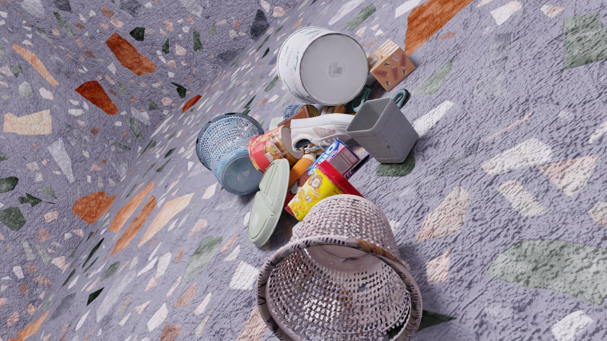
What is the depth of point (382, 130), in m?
0.859
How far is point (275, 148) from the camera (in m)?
1.169
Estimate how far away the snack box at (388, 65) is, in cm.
114.7
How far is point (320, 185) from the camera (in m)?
1.004
